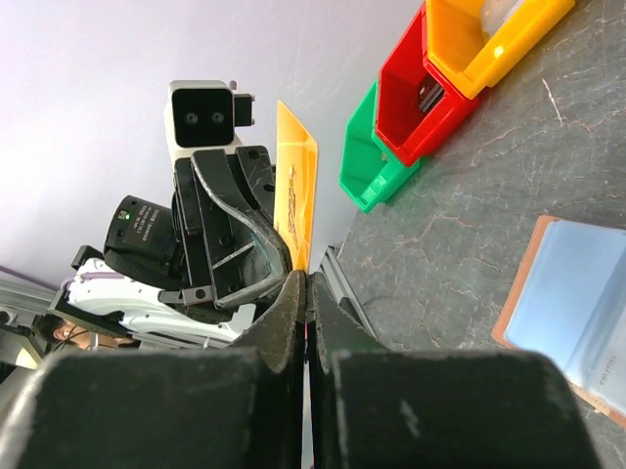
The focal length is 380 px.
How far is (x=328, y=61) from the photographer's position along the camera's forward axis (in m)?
0.702

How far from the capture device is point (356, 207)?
0.805m

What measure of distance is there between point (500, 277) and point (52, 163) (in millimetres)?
762

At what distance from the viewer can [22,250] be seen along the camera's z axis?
29.88 inches

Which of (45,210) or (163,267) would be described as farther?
(45,210)

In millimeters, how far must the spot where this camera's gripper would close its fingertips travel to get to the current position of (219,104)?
170

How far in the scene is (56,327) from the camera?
30.60 inches

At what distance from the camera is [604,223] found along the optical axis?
0.252m

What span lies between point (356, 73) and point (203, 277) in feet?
1.952

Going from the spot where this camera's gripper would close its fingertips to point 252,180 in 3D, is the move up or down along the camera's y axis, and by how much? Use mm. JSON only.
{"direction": "up", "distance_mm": 52}

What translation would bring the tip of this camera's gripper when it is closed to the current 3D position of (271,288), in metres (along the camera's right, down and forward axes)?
(-0.017, 0.008, 0.036)

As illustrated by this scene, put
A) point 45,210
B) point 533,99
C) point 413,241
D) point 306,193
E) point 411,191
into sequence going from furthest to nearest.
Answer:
1. point 45,210
2. point 411,191
3. point 413,241
4. point 533,99
5. point 306,193

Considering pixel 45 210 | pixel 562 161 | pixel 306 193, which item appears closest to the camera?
pixel 306 193

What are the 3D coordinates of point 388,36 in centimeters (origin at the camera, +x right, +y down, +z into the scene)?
(14.2, -36.5, 69.7)

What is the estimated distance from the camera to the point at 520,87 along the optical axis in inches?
14.94

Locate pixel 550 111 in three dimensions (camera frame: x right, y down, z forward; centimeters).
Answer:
(20.8, -10.8, 33.1)

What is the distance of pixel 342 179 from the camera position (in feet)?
1.997

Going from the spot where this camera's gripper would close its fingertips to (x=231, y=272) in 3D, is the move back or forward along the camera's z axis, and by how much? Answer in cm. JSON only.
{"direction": "forward", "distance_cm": 7.9}

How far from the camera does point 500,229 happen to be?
1.131 ft

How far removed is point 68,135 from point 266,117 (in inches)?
14.14

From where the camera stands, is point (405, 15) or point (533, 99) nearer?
point (533, 99)

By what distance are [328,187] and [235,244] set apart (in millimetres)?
569

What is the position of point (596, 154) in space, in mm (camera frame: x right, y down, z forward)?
(206, -59, 275)

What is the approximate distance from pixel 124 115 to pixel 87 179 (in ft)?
0.469

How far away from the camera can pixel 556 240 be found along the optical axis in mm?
270

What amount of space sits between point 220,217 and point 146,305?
10.18 inches

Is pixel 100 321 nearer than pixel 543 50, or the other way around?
pixel 543 50
